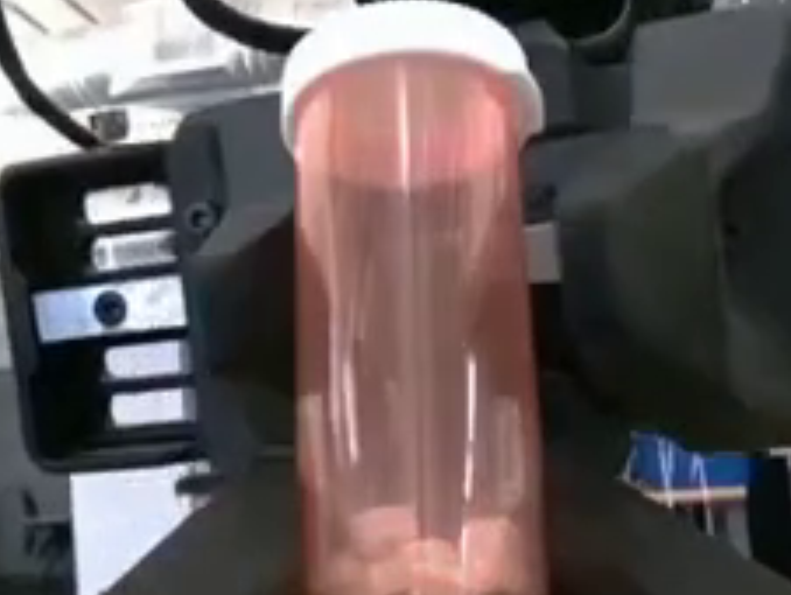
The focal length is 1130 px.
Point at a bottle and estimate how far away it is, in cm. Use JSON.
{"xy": [421, 334], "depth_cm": 10.2}
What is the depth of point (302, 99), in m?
0.107
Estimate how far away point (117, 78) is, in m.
3.842
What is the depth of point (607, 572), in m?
0.083
